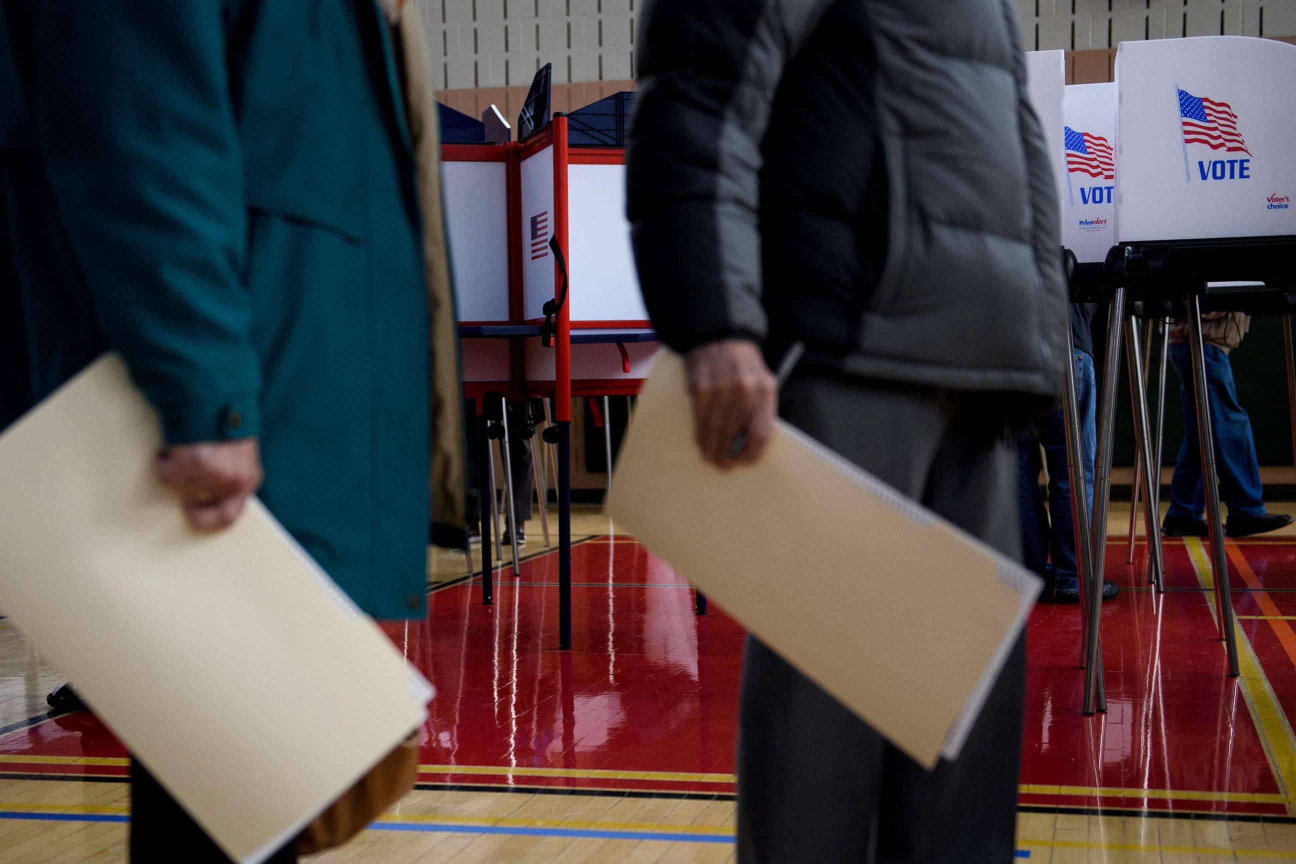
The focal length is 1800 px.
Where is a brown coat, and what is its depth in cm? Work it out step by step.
Pixel: (438, 279)
Opposite edges: (411, 3), (458, 527)
Apparent size = √((458 − 411)² + (527 − 3)²) = 526 px
Actual size ≈ 59.1 cm
Depth = focal length × actual size ÷ apparent size = 1800 × 59.1 ÷ 526 = 202.2 cm
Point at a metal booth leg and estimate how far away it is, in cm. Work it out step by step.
Pixel: (1104, 496)
Opposite edges: (1089, 710), (1116, 290)
Apparent size = √((1116 − 1089)² + (710 − 290)²) = 421 px
Actual size ≈ 78.9 cm
Depth = focal length × actual size ÷ apparent size = 1800 × 78.9 ÷ 421 = 337.3 cm
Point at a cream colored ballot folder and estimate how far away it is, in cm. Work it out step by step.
Pixel: (827, 569)
Opposite edges: (629, 437), (1006, 755)
Apparent size = √((1006 − 629)² + (755 − 437)²) = 493 px
Actual size ≈ 51.8 cm
Depth = focal length × actual size ÷ apparent size = 1800 × 51.8 ÷ 493 = 189.1 cm
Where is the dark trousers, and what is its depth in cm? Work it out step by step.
Pixel: (1056, 517)
Opposite edges: (1043, 577), (1077, 351)
Apparent size = √((1077 − 1043)² + (577 − 351)²) = 229 px
Actual size ≈ 60.9 cm
Depth = focal length × actual size ÷ apparent size = 1800 × 60.9 ÷ 229 = 478.7 cm
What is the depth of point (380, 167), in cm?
193.7
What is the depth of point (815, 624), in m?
1.905
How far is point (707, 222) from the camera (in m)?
1.936
